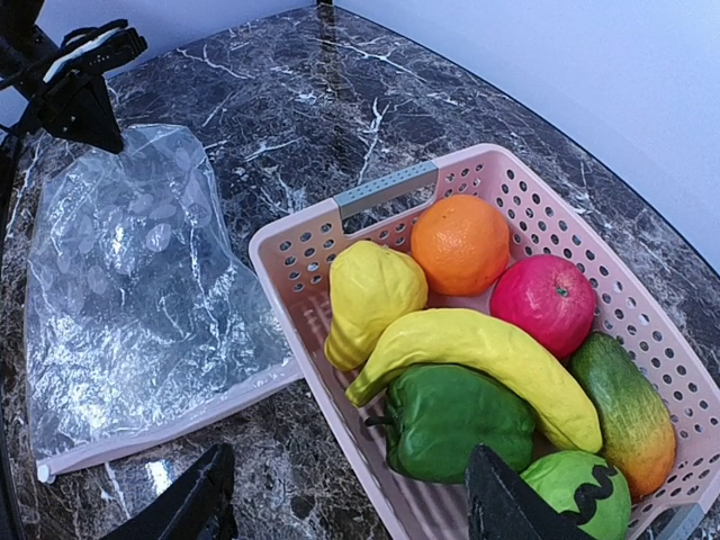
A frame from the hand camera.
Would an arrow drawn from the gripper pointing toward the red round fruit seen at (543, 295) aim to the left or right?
right
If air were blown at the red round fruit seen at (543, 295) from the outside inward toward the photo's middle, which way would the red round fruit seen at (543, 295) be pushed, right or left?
left
